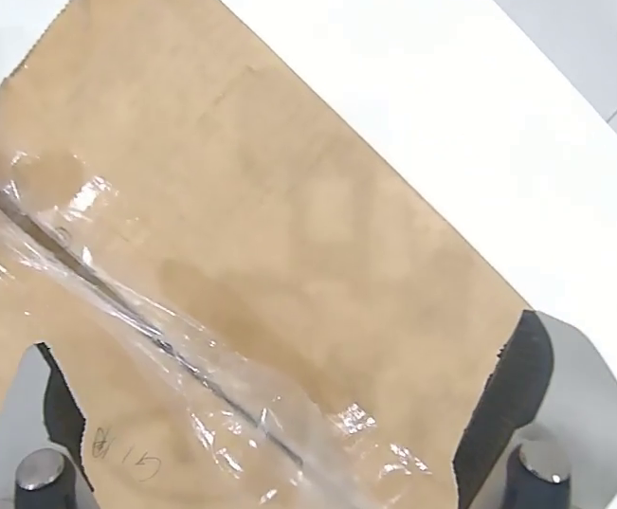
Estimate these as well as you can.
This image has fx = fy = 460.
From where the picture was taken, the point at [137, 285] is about 19.4 cm away.
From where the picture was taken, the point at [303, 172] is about 19.5 cm away.
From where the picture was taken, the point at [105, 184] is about 19.3 cm away.
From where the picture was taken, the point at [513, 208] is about 35.9 cm away.
